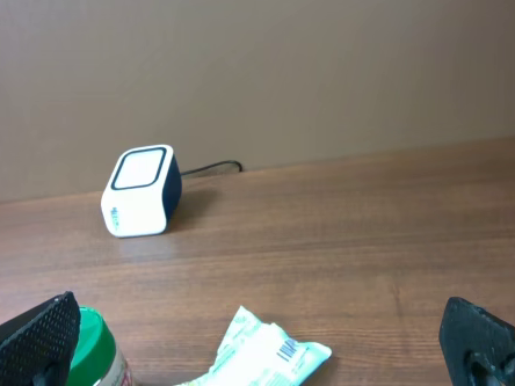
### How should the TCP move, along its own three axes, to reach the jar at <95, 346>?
10.2 cm to the left, 12.0 cm down, 9.3 cm forward

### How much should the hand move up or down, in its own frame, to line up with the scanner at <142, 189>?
15.4 cm down

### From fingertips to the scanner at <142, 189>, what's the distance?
around 43.8 cm

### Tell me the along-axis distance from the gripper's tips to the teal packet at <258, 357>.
around 11.7 cm

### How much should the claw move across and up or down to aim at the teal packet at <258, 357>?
0.2 cm to the left, 15.8 cm down

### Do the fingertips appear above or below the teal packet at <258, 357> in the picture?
above

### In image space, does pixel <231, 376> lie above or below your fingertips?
below

